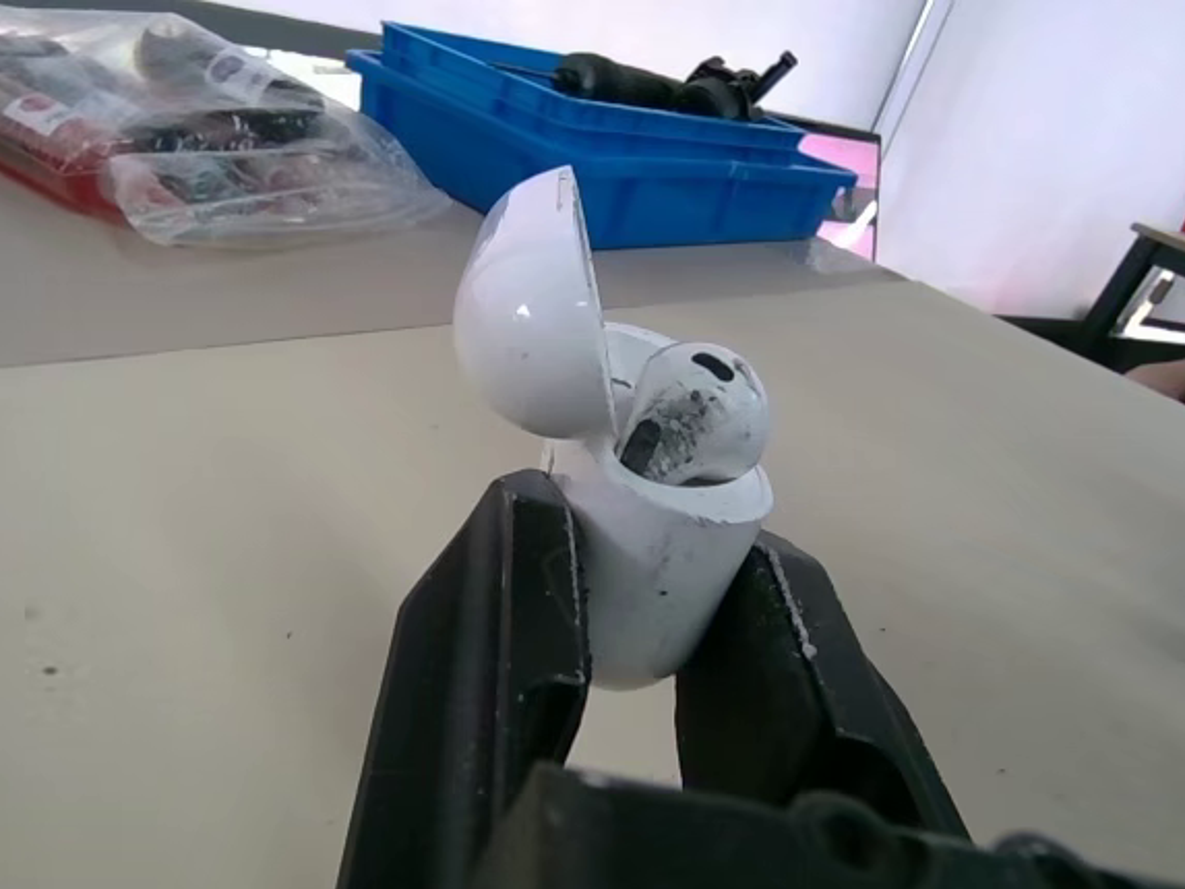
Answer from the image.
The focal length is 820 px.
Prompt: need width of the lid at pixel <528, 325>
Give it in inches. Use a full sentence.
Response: Width-wise, the lid at pixel <528, 325> comes in at 0.5 in.

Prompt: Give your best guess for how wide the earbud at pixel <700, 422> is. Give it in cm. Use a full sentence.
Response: To grasp the earbud at pixel <700, 422>, the gripper must open about 1.2 cm.

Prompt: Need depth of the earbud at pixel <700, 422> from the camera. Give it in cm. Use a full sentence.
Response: The range from the camera to the earbud at pixel <700, 422> is 7.0 cm.

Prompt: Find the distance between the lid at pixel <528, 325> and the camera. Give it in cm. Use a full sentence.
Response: The lid at pixel <528, 325> appears at a camera distance of 6.5 cm.

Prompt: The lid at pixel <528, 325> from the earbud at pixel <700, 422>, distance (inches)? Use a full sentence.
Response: The 3D distance between the lid at pixel <528, 325> and the earbud at pixel <700, 422> comes to 0.7 in.

